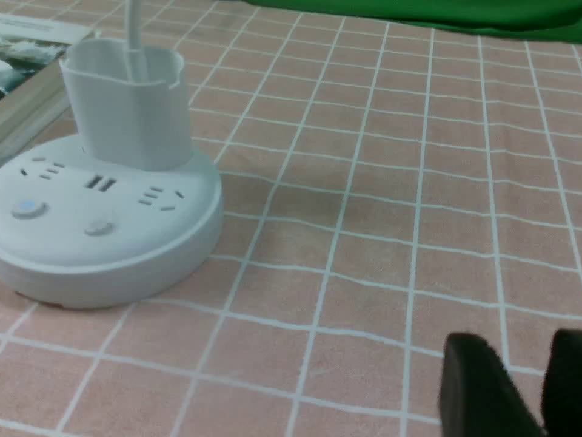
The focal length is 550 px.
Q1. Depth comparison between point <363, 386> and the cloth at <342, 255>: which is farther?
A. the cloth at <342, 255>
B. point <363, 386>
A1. A.

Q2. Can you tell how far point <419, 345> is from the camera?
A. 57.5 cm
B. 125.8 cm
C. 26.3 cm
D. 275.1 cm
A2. C.

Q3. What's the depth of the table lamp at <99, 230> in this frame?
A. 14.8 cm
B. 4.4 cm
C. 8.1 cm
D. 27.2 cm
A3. D.

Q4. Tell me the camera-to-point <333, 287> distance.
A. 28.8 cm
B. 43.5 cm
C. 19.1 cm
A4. A.

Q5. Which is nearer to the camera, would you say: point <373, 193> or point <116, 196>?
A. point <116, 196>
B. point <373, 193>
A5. A.

